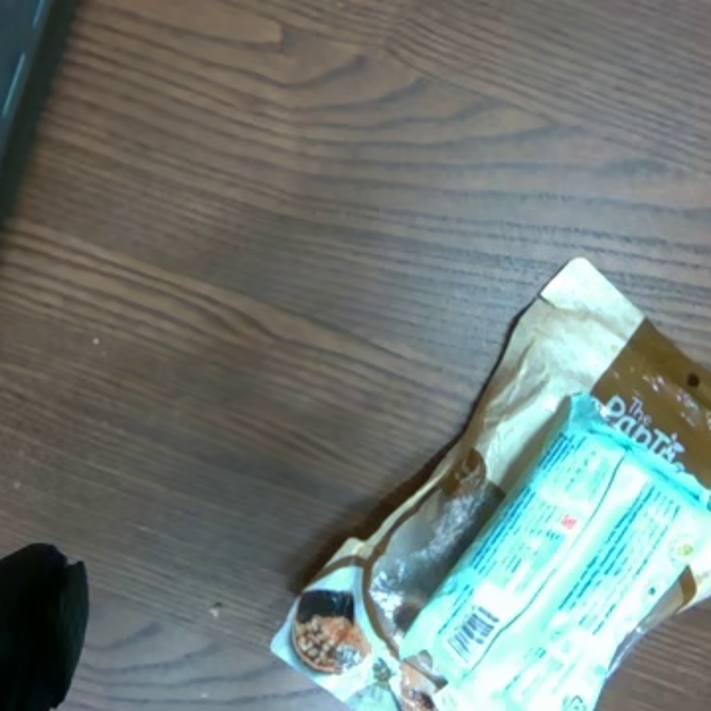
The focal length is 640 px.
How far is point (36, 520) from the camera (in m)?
0.30
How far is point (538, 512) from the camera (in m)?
0.26
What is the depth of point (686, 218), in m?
0.30
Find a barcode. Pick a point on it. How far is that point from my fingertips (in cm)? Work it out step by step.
Where the fingertips would meet: at (375, 584), depth: about 9.5 cm
Barcode: at (473, 634), depth: about 25.5 cm
Forward = object depth - fingertip depth = 25.5 - 9.5 = 16.0 cm
Right of the fingertips: about 3.7 cm
Down from the fingertips: about 7.7 cm
Total distance = sqrt(forward^2 + right^2 + down^2) = sqrt(16.0^2 + 3.7^2 + 7.7^2) = 18.1 cm
